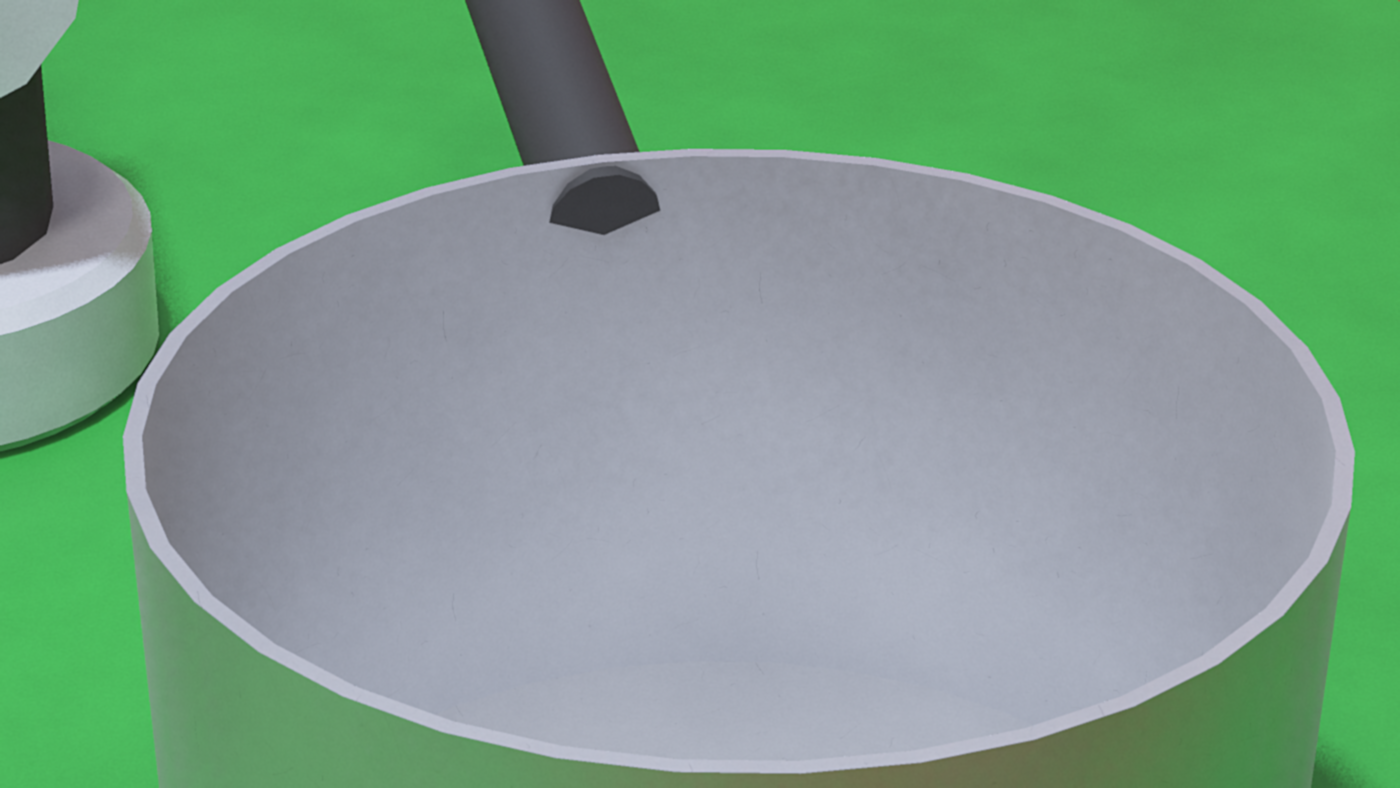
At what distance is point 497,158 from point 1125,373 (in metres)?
0.31

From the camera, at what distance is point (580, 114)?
70.7 centimetres

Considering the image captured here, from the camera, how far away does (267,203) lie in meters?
0.93

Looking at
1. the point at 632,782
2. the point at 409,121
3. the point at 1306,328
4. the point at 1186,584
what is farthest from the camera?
the point at 409,121

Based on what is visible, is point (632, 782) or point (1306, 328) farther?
point (1306, 328)

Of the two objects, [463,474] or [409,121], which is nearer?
[463,474]

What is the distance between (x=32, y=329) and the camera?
2.666ft

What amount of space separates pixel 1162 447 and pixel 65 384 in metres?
0.27

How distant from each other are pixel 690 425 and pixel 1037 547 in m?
0.07

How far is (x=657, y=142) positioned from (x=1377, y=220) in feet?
0.60

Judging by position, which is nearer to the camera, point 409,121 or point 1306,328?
point 1306,328

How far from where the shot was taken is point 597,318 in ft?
2.33

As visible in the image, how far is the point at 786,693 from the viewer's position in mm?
740

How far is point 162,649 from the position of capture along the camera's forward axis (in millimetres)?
586

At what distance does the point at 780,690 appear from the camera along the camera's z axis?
0.74m

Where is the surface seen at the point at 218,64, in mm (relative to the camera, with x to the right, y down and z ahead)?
(-129, -88, 1003)

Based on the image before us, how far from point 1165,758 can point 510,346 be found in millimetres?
195

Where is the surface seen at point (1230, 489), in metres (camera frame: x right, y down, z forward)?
(0.094, 0.017, 0.664)

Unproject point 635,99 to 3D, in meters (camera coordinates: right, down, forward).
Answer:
(-0.017, -0.078, 0.987)

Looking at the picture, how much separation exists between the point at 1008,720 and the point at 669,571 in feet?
0.24

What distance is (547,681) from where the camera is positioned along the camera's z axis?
0.74m

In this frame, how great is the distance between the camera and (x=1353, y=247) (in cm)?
91.7

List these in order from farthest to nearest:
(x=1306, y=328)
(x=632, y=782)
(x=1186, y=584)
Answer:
(x=1306, y=328) > (x=1186, y=584) > (x=632, y=782)
